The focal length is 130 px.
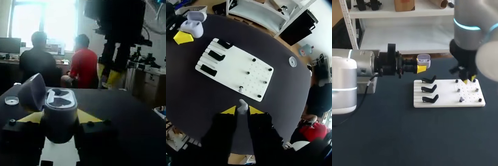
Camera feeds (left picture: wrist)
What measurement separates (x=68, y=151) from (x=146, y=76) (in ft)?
6.45

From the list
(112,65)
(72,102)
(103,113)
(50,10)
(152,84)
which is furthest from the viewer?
(50,10)

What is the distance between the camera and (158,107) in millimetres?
1540

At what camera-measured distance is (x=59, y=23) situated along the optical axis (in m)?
2.64

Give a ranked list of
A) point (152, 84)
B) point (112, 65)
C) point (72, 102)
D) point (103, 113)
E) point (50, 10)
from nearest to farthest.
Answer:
point (72, 102)
point (112, 65)
point (103, 113)
point (152, 84)
point (50, 10)

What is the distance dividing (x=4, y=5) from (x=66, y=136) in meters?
3.37

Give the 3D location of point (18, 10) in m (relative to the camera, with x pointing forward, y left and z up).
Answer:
(2.393, 1.496, 1.718)

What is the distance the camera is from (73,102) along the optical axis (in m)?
0.10

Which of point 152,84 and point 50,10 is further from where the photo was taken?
point 50,10

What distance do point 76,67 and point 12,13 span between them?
2216mm

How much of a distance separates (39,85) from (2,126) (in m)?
0.32

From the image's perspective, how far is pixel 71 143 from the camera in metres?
0.29

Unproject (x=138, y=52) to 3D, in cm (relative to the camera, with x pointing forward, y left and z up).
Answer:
(212.6, -103.5, 51.4)

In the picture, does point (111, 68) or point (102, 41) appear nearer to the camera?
point (111, 68)

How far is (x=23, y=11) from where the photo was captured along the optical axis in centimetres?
242.4

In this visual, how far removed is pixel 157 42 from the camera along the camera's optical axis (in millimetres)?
2624

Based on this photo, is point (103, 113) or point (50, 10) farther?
point (50, 10)

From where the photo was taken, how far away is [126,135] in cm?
34.5

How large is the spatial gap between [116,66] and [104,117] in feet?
0.89

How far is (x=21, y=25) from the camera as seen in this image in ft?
8.27

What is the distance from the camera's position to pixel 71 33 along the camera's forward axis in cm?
274.0

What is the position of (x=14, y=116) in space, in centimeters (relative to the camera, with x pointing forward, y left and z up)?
(37.0, 21.7, -12.1)

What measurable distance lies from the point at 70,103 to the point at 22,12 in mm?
3186
